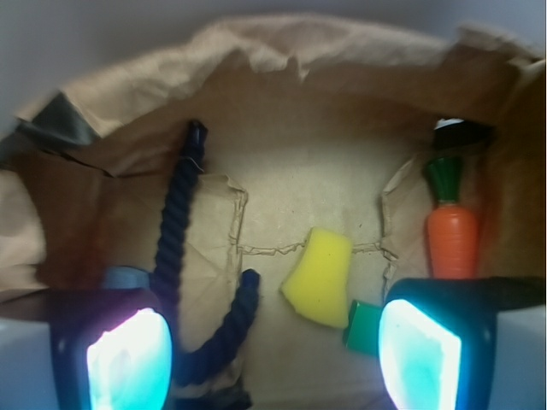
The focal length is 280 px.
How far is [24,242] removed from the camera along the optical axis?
9.9cm

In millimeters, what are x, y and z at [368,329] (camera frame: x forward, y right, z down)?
(172, 68, 75)

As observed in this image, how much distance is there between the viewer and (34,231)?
0.100 metres

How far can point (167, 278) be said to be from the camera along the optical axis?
0.600 ft

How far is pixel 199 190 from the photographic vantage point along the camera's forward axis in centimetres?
20.4

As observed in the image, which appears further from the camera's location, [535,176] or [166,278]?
[166,278]

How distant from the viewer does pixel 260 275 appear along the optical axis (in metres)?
0.194

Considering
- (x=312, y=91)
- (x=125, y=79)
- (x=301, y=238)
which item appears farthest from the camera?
(x=301, y=238)

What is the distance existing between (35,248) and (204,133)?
11.3 cm

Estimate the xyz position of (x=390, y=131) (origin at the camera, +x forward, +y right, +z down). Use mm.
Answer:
(196, 92, -55)

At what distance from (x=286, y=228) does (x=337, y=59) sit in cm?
11.5

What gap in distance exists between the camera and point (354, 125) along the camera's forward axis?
0.635 feet

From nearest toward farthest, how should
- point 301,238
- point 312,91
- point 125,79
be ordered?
point 125,79
point 312,91
point 301,238

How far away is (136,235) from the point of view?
20.2 centimetres

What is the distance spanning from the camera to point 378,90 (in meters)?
0.143

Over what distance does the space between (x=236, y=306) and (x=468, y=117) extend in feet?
0.539

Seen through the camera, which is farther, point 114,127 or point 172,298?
point 172,298

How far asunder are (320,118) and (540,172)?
12.2 cm

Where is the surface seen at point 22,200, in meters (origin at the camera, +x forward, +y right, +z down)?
(0.094, -0.084, -0.003)

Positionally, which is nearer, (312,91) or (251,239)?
(312,91)

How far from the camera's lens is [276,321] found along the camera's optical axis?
0.617 feet

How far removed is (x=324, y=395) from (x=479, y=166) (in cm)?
17.8

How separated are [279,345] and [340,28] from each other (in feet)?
0.593
